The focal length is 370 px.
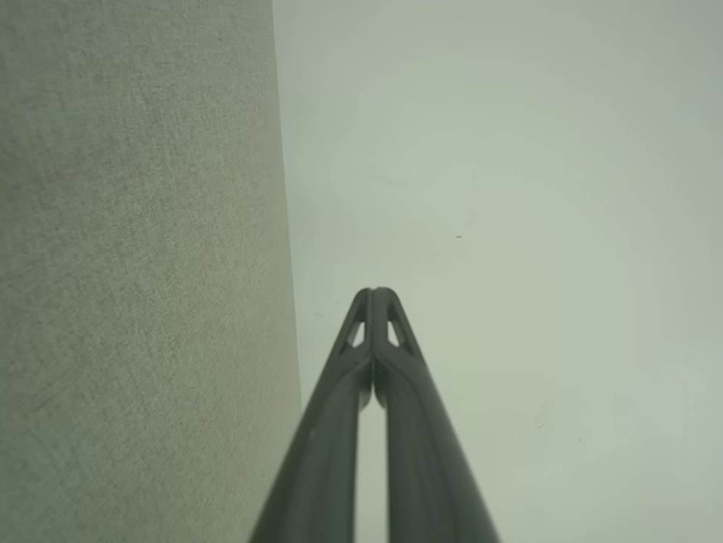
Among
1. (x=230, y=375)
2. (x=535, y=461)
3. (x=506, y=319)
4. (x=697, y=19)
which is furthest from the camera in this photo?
(x=535, y=461)

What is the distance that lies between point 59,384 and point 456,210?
53.6 centimetres

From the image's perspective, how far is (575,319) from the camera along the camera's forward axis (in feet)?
2.060

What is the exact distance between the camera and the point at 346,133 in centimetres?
54.1

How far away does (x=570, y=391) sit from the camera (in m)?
0.686

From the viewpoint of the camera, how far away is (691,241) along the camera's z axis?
528mm

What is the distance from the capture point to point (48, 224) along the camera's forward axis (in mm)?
115

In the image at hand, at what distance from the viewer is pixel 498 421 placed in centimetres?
73.1

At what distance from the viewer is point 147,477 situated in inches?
7.26

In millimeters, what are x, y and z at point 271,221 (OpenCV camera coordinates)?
(-74, -41, 301)

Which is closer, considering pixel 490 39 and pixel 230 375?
pixel 230 375

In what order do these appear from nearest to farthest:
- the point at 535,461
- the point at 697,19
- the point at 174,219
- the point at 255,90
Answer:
the point at 174,219 → the point at 255,90 → the point at 697,19 → the point at 535,461

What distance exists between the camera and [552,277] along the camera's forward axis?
1.975 feet

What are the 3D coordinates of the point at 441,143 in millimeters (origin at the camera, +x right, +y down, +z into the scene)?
(117, -187, 530)

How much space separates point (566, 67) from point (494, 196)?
0.628ft

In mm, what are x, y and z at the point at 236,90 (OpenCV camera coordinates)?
(-75, -108, 215)

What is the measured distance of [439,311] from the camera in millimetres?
676

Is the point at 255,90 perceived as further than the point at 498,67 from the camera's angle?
No

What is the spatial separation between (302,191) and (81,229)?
1.588 ft

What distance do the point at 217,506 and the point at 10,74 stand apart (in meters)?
0.288

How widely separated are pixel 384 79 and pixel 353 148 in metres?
0.105

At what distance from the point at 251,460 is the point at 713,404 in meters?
0.810
